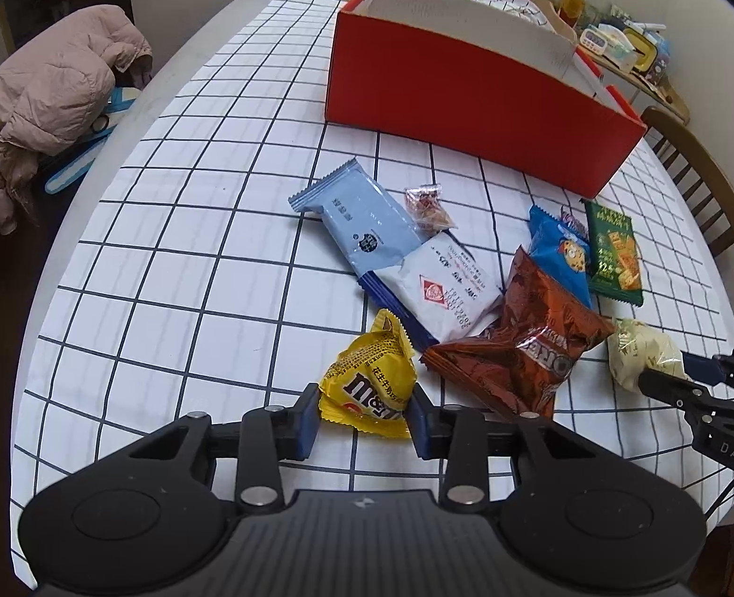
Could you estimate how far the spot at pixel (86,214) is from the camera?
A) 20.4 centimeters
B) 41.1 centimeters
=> A
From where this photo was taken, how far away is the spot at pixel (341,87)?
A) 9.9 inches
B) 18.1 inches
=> A
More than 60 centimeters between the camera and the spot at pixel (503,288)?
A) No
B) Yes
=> A
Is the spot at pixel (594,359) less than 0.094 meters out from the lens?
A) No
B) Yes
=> A
